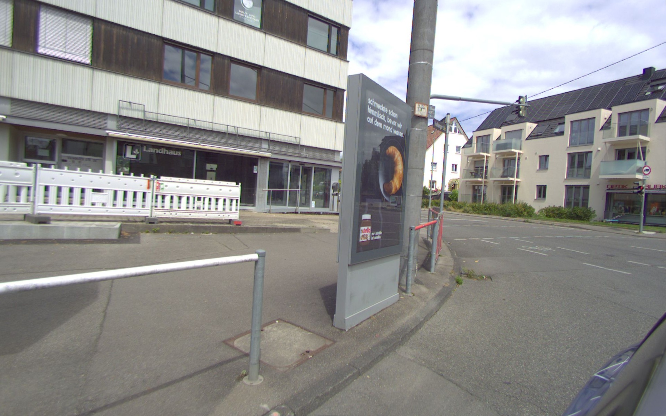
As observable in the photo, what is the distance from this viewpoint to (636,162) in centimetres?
2488

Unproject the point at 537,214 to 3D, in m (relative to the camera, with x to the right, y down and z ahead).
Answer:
(18.44, 0.85, 30.36)

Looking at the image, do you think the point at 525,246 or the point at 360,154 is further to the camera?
the point at 525,246

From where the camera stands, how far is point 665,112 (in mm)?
25037

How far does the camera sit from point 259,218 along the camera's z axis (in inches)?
449

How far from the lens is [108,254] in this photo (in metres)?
5.78

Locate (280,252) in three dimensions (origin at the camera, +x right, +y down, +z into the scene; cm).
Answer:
(-100, 96, 712)

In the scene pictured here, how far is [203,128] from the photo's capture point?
1375 centimetres

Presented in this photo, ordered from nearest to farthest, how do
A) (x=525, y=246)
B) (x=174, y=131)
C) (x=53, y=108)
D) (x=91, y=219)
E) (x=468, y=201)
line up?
(x=91, y=219) < (x=525, y=246) < (x=53, y=108) < (x=174, y=131) < (x=468, y=201)

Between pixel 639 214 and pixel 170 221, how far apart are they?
3222 centimetres

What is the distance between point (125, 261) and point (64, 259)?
86 centimetres

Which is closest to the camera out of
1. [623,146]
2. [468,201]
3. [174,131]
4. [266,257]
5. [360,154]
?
[360,154]

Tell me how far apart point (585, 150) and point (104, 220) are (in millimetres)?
34994

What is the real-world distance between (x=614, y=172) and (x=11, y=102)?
3491 centimetres

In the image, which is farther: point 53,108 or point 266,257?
point 53,108

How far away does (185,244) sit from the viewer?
7.09 m

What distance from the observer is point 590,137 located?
29.2m

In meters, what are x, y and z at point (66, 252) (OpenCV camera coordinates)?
(-4.44, 0.79, 5.83)

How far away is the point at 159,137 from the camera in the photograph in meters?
12.4

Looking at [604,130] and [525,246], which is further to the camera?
[604,130]

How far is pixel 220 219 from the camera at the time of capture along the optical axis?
10.0m

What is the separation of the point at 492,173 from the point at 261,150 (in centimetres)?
3112

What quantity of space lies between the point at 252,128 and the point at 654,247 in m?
14.9
